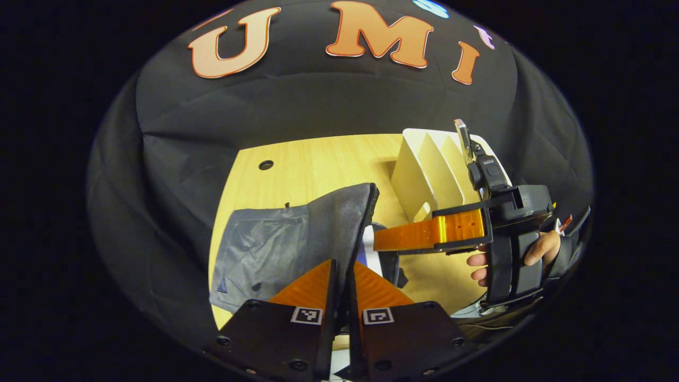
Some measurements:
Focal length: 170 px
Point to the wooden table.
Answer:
x=318, y=165
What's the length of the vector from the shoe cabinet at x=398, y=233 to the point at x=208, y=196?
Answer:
I can't tell, because I don't see any shoe cabinet.
